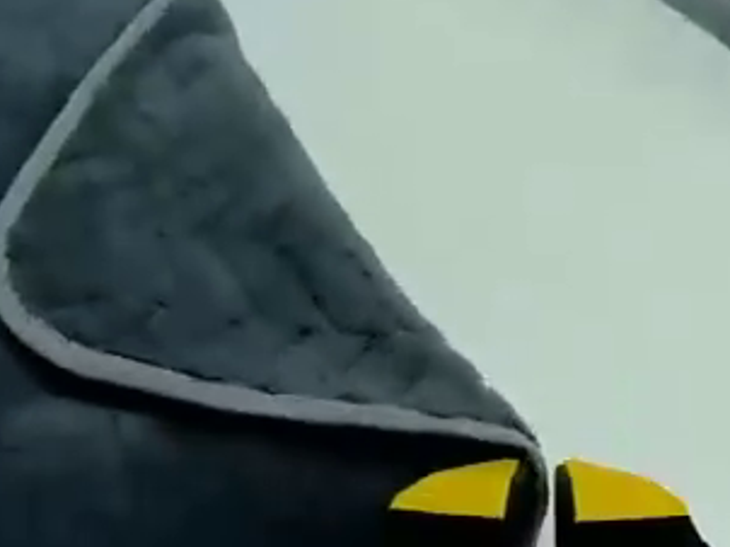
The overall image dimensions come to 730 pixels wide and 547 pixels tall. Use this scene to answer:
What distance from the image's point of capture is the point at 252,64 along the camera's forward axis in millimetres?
221

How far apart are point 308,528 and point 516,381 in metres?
0.080

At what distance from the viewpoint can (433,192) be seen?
20.0 cm

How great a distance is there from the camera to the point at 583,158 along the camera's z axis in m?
0.252

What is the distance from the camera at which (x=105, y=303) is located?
5.10 inches

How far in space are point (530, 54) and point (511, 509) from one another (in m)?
0.315

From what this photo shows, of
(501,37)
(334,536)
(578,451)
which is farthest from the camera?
(501,37)

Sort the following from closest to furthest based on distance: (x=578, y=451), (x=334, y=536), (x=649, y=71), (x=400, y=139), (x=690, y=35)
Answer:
(x=334, y=536)
(x=578, y=451)
(x=400, y=139)
(x=649, y=71)
(x=690, y=35)

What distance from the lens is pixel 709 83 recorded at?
447mm

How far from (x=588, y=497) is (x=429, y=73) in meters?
0.231

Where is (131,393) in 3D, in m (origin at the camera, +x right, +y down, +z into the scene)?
(-0.062, 0.031, 0.121)

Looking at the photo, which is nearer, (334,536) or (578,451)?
(334,536)

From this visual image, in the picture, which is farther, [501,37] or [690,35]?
[690,35]

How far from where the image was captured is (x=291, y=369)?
13.5 centimetres

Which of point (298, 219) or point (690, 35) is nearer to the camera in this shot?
point (298, 219)

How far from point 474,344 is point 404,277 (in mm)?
32

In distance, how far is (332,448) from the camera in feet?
0.413

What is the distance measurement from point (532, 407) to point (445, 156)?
0.383ft

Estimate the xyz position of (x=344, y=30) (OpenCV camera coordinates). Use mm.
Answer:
(-18, -132, 263)

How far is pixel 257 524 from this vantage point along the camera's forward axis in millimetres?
113

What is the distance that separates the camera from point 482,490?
0.090 m

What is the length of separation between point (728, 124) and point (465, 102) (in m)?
0.322

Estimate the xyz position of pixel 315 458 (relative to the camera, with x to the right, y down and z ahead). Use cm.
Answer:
(-1.5, 4.6, 12.4)
